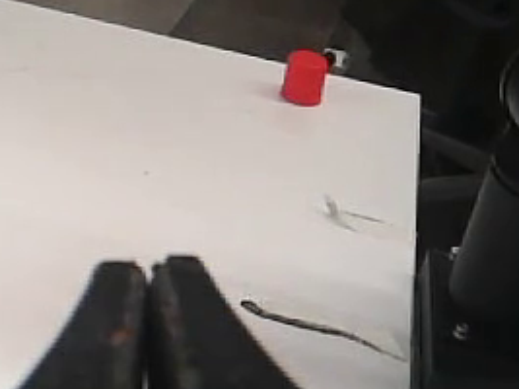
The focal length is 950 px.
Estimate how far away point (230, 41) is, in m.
2.76
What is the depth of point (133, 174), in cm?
65.1
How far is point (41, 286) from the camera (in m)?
0.54
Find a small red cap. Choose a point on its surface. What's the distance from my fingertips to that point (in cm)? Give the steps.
Where the fingertips would meet: pixel (151, 365), depth ≈ 12.0 cm
Small red cap: pixel (308, 67), depth ≈ 76.2 cm
Ahead = object depth − fingertip depth = 76.2 − 12.0 = 64.2 cm
Right of the fingertips ≈ 13.3 cm
Down from the fingertips ≈ -6.6 cm
Distance = √(ahead² + right² + down²) = √(64.2² + 13.3² + (-6.6)²) = 65.9 cm
